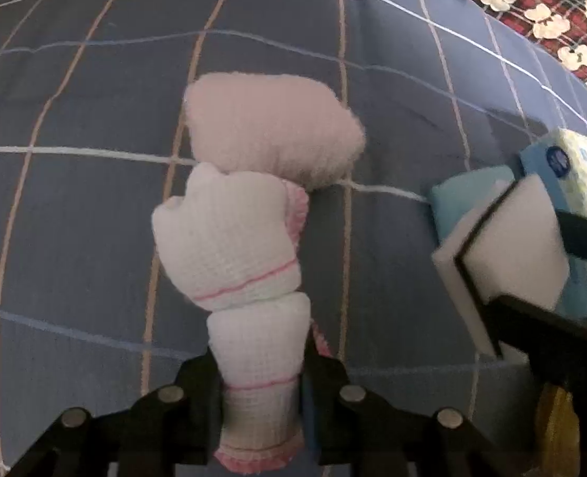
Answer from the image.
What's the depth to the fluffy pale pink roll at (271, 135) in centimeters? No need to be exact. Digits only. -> 11
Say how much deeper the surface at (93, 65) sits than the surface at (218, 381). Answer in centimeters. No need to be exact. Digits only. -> 7
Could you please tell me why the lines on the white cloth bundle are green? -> The lines on the white cloth bundle are actually pink, not green.
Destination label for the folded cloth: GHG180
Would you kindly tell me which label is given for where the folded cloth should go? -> The folded cloth should go to GHG180.
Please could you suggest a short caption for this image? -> Gripper reaching for a bundled cloth
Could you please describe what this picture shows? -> A dark gripper is at a rolled or folded white cloth item with pink trim on a dark blue checked fabric, with a fuzzy pale pink item just beyond it and some white and light blue objects to the right.
